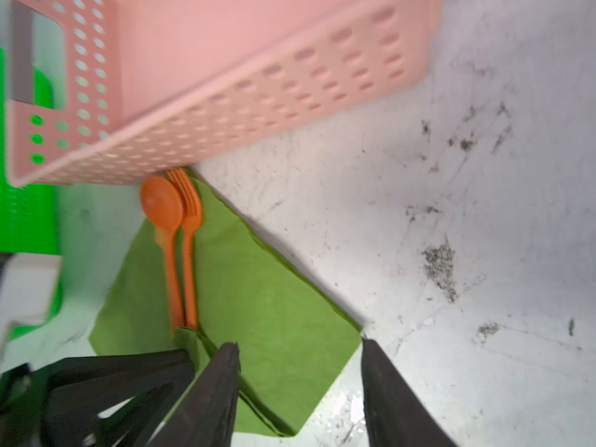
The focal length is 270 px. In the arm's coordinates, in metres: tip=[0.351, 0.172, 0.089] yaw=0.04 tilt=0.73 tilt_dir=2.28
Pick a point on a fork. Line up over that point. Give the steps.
Fork: pixel (193, 205)
Where the gripper would land: (353, 301)
Error right in the image ~ -0.126 m
Error up in the image ~ 0.058 m
Image right, in the arm's axes = (cos(yaw), sin(yaw)) = (cos(0.04), sin(0.04)) = (0.999, 0.040)
Image up, in the arm's axes = (-sin(yaw), cos(yaw)) = (-0.040, 0.999)
Move = error right * image right + error up * image up = -0.126 * (0.999, 0.040) + 0.058 * (-0.040, 0.999) = (-0.128, 0.053) m
Goal = tip + move = (0.351, 0.172) + (-0.128, 0.053) = (0.223, 0.225) m
Distance to move = sqrt((-0.128)**2 + 0.053**2) = 0.139 m
Lined up to begin with (within 0.02 m)? 0.139 >= 0.02, so no
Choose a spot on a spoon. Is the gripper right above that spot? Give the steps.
Spoon: pixel (159, 195)
Where the gripper would land: (353, 301)
Error right in the image ~ -0.152 m
Error up in the image ~ 0.066 m
Image right, in the arm's axes = (cos(yaw), sin(yaw)) = (cos(0.04), sin(0.04)) = (0.999, 0.040)
Image up, in the arm's axes = (-sin(yaw), cos(yaw)) = (-0.040, 0.999)
Move = error right * image right + error up * image up = -0.152 * (0.999, 0.040) + 0.066 * (-0.040, 0.999) = (-0.154, 0.060) m
Goal = tip + move = (0.351, 0.172) + (-0.154, 0.060) = (0.197, 0.232) m
Distance to move = sqrt((-0.154)**2 + 0.060**2) = 0.165 m
Lined up (within 0.02 m)? 0.165 >= 0.02, so no
